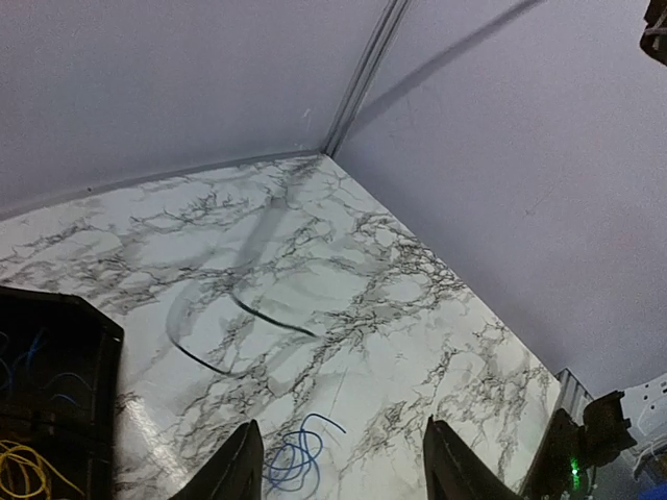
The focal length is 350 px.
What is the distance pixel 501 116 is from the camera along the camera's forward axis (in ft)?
1.814

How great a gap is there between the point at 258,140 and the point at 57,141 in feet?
1.263

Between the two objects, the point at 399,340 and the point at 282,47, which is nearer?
the point at 399,340

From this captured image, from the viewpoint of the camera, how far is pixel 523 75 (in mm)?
499

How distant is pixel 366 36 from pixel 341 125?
0.711 ft

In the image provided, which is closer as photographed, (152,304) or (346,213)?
(152,304)

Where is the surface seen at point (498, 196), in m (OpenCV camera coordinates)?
(0.296, -0.113, 0.606)

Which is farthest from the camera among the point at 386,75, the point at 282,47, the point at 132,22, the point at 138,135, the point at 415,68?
the point at 386,75

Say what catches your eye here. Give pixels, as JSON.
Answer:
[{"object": "dark curved strand", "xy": [273, 321]}]

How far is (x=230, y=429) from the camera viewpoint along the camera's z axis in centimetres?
31.1

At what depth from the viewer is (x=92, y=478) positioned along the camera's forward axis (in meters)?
0.191

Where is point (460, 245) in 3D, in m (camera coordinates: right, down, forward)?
(0.244, -0.024, 0.688)

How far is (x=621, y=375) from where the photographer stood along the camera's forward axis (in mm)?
509

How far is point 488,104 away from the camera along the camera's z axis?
56.2 centimetres

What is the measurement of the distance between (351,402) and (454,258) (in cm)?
42.5

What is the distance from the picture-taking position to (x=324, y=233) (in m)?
0.580

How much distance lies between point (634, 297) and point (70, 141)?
3.081 ft

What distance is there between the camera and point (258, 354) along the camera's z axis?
1.263 ft
